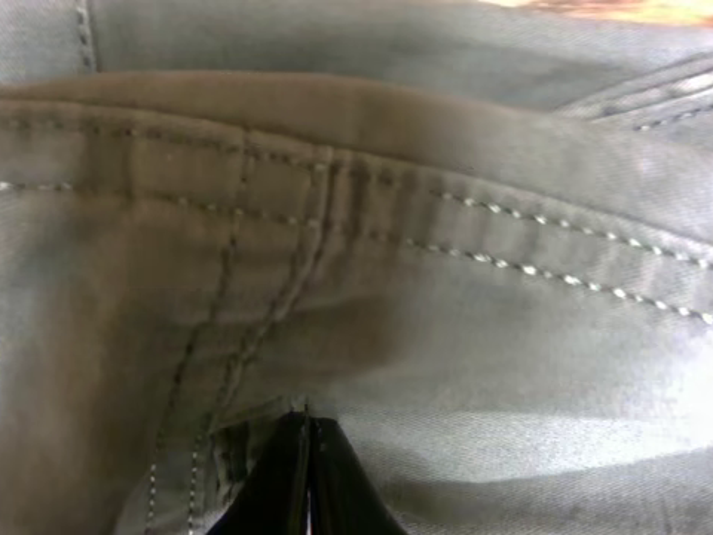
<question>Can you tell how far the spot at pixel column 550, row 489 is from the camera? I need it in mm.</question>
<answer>Around 110 mm.</answer>
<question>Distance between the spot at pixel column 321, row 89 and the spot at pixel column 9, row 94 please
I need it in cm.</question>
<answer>Around 5.7 cm.</answer>
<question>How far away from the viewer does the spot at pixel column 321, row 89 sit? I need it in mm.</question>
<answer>Around 88 mm.</answer>
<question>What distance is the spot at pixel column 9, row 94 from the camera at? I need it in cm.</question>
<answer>Around 8.1 cm.</answer>
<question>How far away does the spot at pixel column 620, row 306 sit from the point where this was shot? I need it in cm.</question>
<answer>Around 9.9 cm.</answer>
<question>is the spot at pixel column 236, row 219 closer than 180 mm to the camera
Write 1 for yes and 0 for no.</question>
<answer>1</answer>
